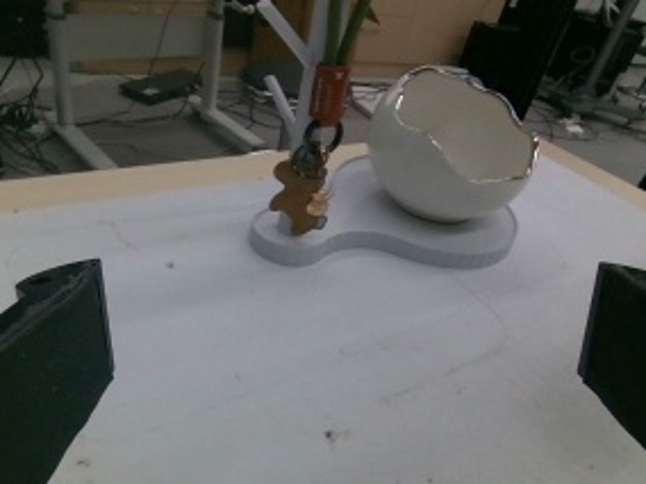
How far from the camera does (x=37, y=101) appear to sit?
73.39 inches

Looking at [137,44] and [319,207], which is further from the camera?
[137,44]

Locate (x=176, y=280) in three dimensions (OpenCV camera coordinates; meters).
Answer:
(-0.095, 0.025, 0.314)

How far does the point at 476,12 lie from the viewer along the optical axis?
3200mm

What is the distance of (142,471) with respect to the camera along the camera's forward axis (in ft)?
0.69

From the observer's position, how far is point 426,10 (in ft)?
9.74

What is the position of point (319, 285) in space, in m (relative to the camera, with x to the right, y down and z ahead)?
(-0.003, 0.030, 0.341)

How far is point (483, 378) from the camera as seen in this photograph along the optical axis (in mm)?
300

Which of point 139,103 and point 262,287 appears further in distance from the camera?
point 139,103

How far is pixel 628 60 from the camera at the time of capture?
3.44 metres

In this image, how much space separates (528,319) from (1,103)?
1.91m

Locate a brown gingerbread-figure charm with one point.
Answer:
(301, 196)

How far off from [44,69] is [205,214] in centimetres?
230.6

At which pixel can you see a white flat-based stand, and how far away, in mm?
(383,239), 385 mm

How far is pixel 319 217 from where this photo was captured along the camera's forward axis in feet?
1.14

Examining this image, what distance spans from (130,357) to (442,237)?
0.25m

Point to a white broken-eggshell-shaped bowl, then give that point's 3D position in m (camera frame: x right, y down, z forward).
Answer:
[458,146], at (0.121, -0.086, 0.455)

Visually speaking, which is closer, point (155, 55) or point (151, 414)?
point (151, 414)

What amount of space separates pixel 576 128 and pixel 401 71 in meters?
1.09

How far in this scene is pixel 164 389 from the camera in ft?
0.81
